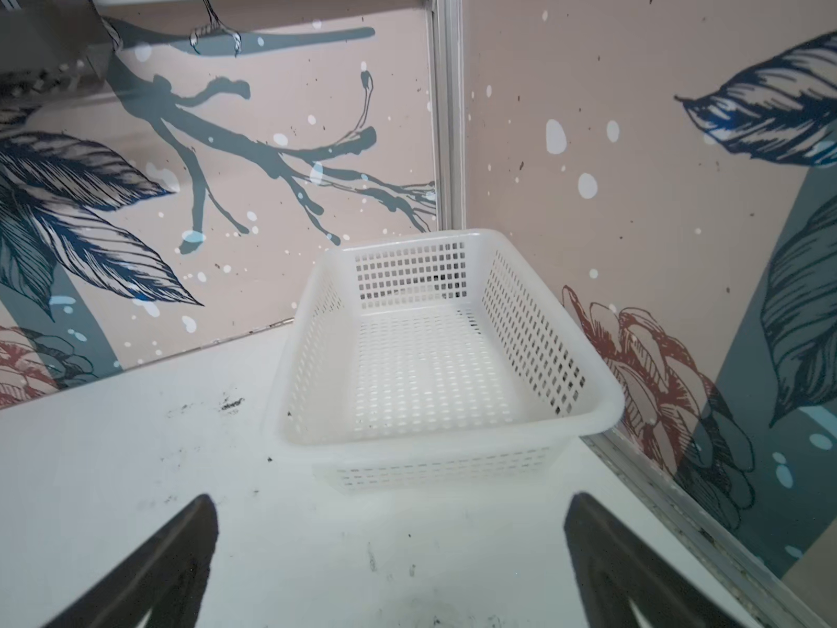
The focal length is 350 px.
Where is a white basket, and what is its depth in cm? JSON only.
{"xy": [442, 376], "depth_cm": 42.8}
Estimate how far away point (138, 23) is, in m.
0.407
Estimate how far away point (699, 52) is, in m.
0.230
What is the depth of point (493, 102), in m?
0.445
